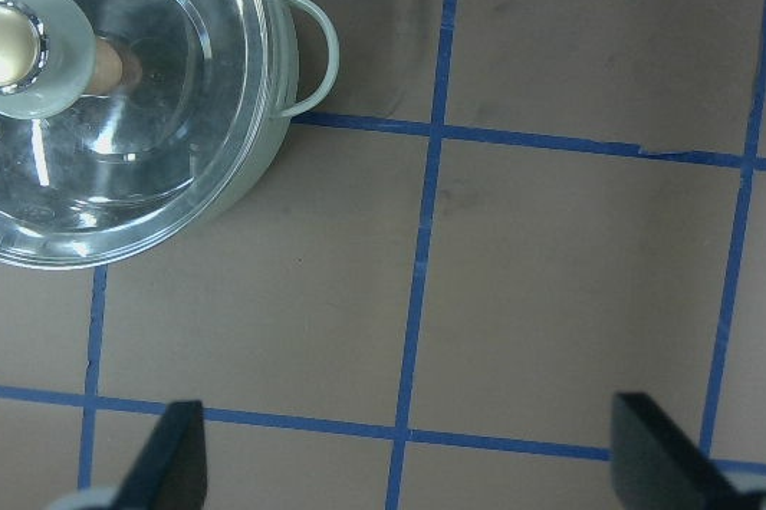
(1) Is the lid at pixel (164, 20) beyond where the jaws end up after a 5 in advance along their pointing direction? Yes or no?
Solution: yes
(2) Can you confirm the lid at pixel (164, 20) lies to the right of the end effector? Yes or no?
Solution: no
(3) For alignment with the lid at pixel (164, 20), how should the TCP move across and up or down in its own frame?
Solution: left by 5.6 in, up by 5.1 in
